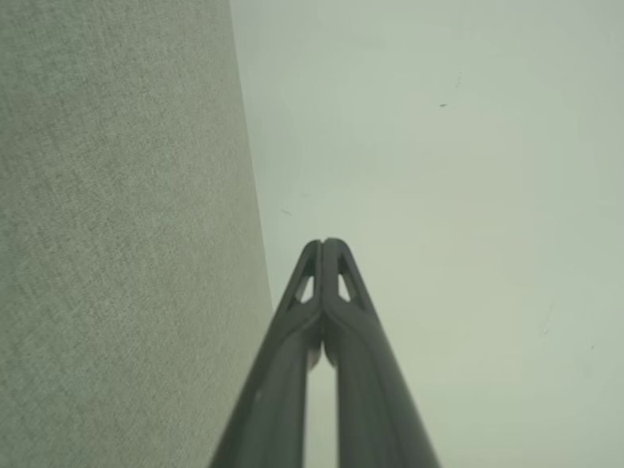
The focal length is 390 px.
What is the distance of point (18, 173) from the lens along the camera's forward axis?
15.0 cm

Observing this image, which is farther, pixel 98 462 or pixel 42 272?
pixel 98 462

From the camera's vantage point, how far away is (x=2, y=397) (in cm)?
14.3

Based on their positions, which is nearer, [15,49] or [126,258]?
[15,49]

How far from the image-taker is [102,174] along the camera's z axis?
0.199 m

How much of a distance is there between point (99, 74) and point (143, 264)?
106 millimetres

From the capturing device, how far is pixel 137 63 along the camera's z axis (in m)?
0.234

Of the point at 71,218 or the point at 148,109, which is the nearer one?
the point at 71,218

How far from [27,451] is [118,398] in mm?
56

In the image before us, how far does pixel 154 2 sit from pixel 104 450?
0.274 m

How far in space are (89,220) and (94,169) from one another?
0.026 meters

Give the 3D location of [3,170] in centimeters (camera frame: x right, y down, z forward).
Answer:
(-11.6, -2.4, 14.4)

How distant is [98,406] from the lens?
193 mm

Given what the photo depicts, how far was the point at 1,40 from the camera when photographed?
0.467 feet

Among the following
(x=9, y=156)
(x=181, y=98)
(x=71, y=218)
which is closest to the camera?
(x=9, y=156)

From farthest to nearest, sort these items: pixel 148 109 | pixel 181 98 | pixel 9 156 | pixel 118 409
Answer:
pixel 181 98 > pixel 148 109 > pixel 118 409 > pixel 9 156

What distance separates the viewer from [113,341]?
204 millimetres

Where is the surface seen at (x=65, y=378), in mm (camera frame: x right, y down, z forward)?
(-111, 66, 172)

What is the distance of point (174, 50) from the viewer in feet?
0.925

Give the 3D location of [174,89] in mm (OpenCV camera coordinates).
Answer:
(-98, -104, 278)

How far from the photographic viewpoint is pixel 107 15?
20.5 cm

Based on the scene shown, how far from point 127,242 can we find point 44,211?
6.0 centimetres
